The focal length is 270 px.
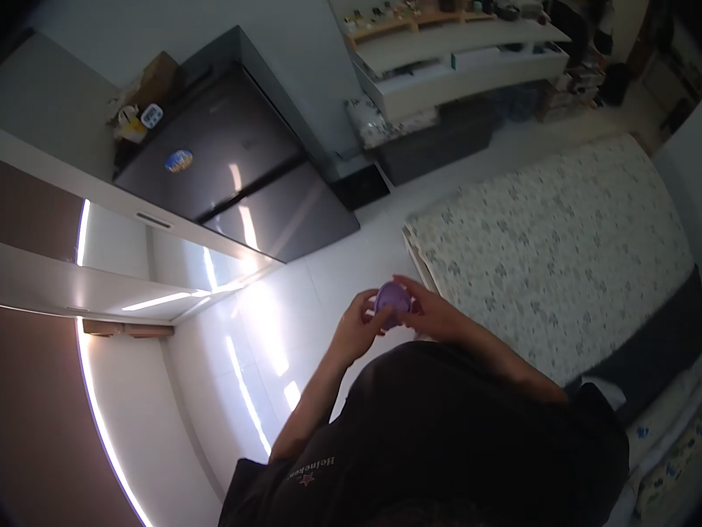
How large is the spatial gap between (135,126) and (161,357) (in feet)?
6.221

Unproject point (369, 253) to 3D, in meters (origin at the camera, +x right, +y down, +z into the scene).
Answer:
(0.110, -0.060, 1.607)

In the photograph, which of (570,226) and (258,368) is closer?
(570,226)

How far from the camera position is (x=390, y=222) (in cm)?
160.7

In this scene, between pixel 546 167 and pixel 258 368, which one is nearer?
pixel 546 167

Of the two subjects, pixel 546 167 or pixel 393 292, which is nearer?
pixel 393 292

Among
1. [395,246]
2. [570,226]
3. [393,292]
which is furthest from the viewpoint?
[395,246]

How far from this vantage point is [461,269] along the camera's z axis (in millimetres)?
872

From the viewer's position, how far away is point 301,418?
0.389 metres

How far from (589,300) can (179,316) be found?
2328 millimetres

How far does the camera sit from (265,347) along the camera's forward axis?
1604 millimetres

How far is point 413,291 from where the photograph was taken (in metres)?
0.460

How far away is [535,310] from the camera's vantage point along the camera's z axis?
76.9 centimetres

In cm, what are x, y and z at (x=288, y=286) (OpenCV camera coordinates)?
(-38.7, 14.1, 163.6)

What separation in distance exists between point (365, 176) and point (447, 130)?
1.911ft

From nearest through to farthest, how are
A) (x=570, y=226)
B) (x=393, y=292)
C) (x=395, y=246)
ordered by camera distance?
1. (x=393, y=292)
2. (x=570, y=226)
3. (x=395, y=246)

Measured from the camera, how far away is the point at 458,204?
0.924 m

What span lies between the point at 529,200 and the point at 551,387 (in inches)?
30.82

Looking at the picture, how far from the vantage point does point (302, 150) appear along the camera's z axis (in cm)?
87.2

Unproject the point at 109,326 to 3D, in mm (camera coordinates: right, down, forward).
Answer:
(-1647, 398, 1242)

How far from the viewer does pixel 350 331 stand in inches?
17.44

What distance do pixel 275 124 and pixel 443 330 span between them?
29.14 inches

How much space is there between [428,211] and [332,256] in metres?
0.802
